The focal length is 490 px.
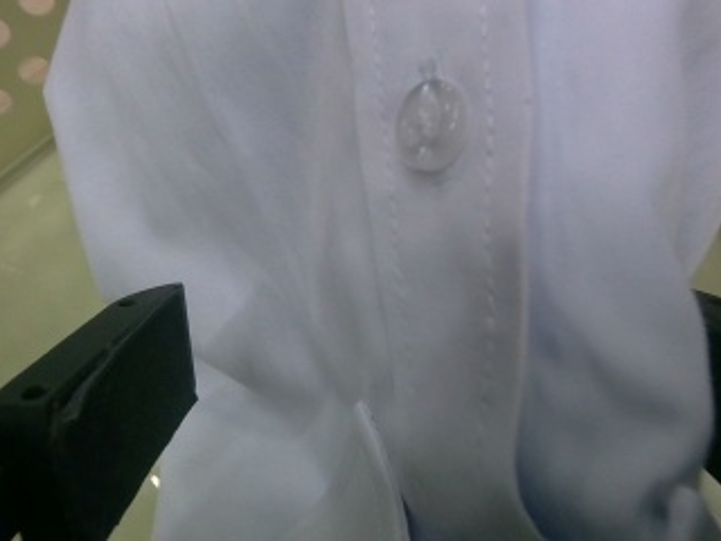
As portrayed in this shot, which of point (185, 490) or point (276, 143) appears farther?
point (185, 490)

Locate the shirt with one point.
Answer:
(336, 226)

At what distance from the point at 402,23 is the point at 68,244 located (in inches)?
5.15

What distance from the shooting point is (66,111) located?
0.338ft

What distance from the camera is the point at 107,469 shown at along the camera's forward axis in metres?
0.07

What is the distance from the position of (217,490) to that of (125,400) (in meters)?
0.05

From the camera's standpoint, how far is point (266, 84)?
7.9 centimetres

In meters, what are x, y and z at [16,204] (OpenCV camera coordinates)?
(-0.109, -0.021, 0.153)

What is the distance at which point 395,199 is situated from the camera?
0.189 feet

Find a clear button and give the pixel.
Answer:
(431, 122)

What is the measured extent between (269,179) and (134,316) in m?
0.03

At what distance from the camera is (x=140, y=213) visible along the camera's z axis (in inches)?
3.95

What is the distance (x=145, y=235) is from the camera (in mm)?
101

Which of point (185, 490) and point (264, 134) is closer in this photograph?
point (264, 134)

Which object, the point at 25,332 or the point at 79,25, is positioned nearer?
the point at 79,25

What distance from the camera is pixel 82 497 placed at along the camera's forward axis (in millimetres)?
61

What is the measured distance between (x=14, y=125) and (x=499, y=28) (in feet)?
0.51

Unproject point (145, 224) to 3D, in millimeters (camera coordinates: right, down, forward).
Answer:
(-44, -10, 100)

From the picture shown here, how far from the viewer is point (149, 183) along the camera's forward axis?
3.84 inches
